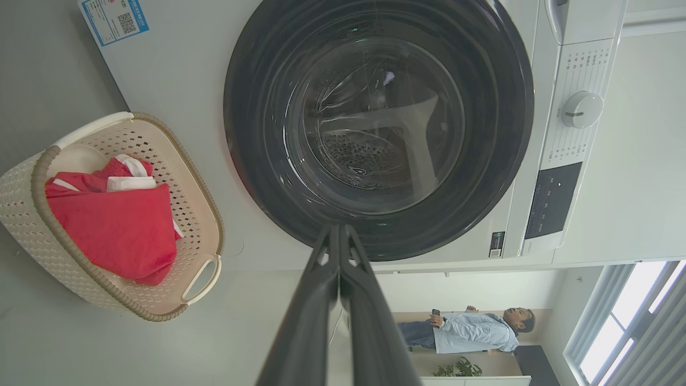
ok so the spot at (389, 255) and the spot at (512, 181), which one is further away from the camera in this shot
The spot at (389, 255)
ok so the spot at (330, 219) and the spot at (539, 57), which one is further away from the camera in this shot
The spot at (330, 219)
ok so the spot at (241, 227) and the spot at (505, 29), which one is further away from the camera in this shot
The spot at (241, 227)
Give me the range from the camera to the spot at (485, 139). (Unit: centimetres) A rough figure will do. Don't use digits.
Thirty-three centimetres
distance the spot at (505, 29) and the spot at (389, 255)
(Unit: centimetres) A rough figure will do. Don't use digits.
Thirty-three centimetres
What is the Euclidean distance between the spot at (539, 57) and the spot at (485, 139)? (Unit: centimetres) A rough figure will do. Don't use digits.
Ten centimetres
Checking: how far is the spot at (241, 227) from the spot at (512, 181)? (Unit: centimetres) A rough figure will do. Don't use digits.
Forty-two centimetres
